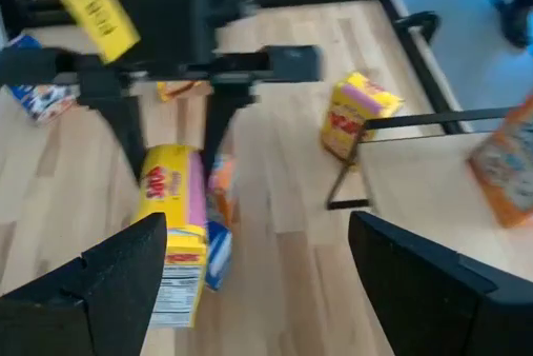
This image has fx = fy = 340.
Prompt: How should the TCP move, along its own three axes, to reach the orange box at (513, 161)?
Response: right: 21.3 cm, down: 3.4 cm, forward: 15.5 cm

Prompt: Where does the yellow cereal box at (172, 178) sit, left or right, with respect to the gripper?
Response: left

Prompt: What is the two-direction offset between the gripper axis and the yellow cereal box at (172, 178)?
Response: left: 4.3 cm, down: 2.0 cm

